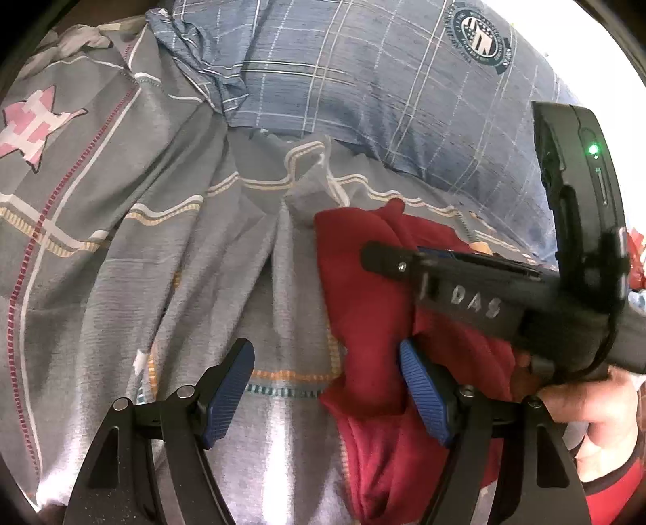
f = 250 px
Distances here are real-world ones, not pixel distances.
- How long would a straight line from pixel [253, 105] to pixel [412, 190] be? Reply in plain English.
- The distance is about 29.5 cm.
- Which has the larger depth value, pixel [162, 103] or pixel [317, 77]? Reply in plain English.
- I think pixel [317, 77].
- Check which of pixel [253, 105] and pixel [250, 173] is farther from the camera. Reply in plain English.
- It's pixel [253, 105].
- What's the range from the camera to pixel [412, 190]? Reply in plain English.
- Estimated at 35.6 cm.
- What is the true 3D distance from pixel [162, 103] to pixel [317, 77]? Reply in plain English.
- ~26.8 cm
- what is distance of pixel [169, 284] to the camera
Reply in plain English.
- 15.5 cm or so.
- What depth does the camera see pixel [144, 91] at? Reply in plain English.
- Around 16.0 cm.
